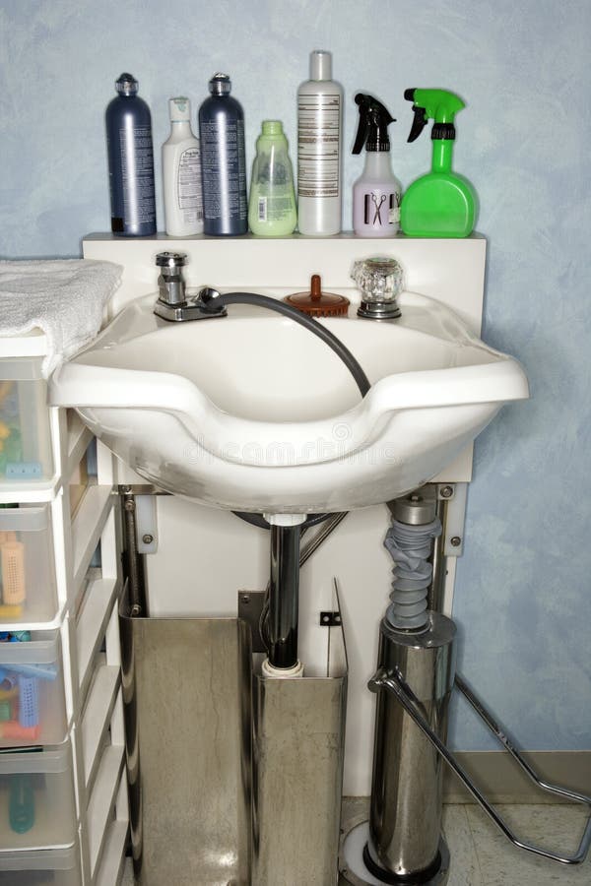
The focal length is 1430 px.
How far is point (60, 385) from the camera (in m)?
1.55
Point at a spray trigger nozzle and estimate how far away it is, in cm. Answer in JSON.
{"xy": [372, 124], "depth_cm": 191.1}
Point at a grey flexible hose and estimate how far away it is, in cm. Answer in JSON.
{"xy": [410, 572], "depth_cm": 199.6}
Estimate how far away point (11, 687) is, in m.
1.71
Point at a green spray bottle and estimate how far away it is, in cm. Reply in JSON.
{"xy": [439, 184], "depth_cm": 193.2}
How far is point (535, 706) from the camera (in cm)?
227.3
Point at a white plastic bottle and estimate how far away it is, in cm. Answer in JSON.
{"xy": [319, 150], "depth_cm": 191.2}
